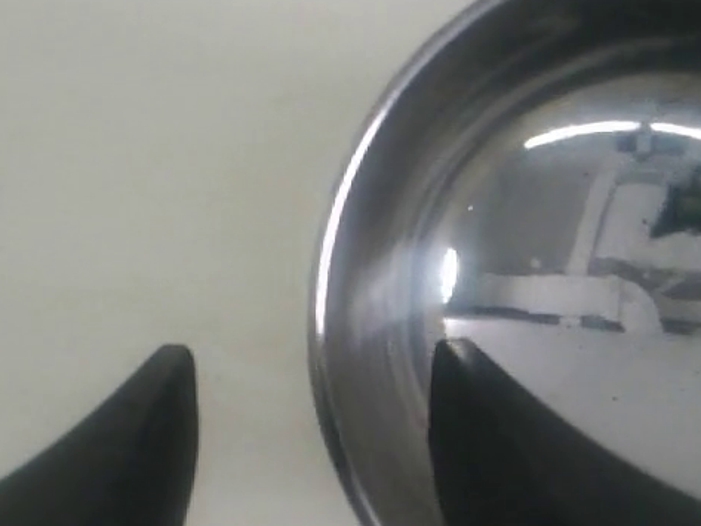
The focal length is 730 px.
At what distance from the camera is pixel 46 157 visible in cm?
20.4

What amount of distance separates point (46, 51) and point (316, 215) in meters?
0.092

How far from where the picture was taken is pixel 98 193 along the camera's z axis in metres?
0.203

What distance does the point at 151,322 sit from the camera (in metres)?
0.199

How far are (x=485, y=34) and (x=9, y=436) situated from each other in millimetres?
158

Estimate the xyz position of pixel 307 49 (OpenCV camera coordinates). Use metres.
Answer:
(-0.012, -0.061, 0.207)

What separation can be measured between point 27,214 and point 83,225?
0.016 meters

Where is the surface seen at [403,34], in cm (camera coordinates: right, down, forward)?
(1.5, -6.5, 20.8)

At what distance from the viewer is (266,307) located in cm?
19.9

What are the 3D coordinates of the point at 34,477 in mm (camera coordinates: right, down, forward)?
(-35, 24, 80)

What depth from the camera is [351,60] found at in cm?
20.7

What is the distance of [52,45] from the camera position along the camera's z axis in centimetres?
20.8

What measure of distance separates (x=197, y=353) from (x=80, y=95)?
0.267 ft

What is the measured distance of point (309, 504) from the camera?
7.63 inches

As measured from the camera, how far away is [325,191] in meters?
0.203

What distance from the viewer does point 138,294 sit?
0.655 ft
